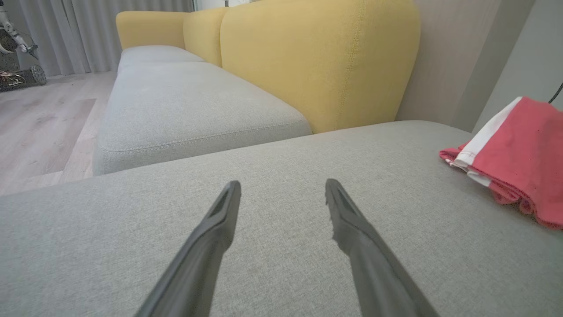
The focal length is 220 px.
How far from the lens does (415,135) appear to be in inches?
18.27

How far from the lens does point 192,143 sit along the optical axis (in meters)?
0.489

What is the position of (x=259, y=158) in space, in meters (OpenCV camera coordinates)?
(-0.036, -0.016, 0.347)

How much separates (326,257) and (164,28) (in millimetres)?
2817

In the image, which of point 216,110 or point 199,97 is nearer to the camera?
point 216,110

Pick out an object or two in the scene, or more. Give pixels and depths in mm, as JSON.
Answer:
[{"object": "garment", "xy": [519, 159], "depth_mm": 258}, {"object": "yellow backrest", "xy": [316, 62], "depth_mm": 639}]

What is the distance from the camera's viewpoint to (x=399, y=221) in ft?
0.768

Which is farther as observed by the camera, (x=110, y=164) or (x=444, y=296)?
(x=110, y=164)

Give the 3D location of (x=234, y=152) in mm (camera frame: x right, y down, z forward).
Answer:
(-84, -28, 381)

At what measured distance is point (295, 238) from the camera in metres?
0.209

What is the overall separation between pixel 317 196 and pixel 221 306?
0.154 metres

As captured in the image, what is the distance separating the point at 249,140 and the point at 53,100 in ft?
7.301

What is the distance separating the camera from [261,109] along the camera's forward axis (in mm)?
623

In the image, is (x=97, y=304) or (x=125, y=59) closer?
(x=97, y=304)

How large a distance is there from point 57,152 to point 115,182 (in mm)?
1165

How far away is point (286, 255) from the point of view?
0.194 m

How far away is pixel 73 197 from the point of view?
25.6 cm

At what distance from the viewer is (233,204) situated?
0.091 meters
